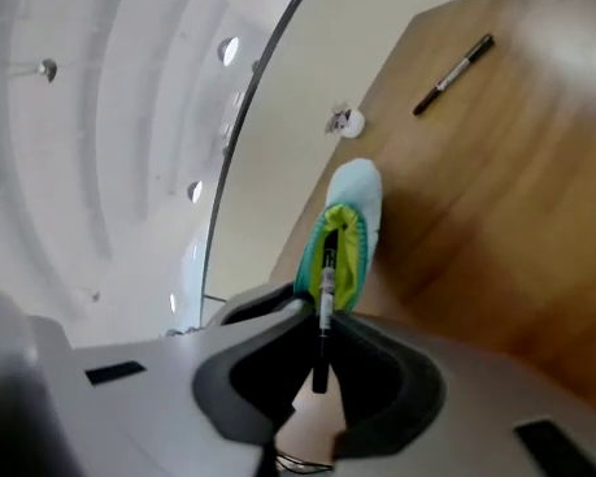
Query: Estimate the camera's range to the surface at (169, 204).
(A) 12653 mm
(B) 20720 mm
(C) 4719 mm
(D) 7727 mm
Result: C
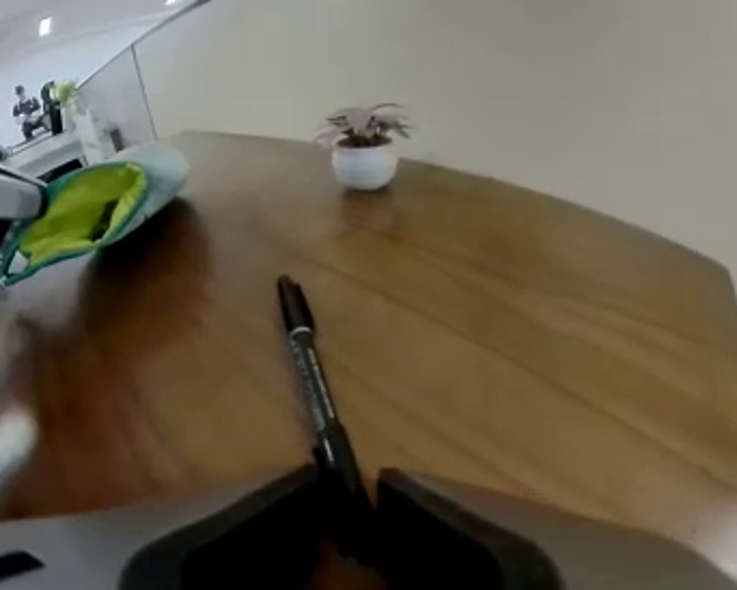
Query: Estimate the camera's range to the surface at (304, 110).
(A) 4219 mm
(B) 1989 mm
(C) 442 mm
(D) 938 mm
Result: C
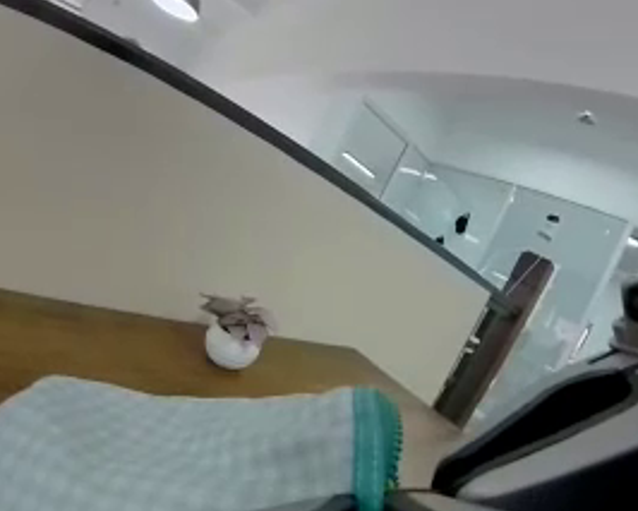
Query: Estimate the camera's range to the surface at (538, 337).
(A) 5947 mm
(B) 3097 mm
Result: B
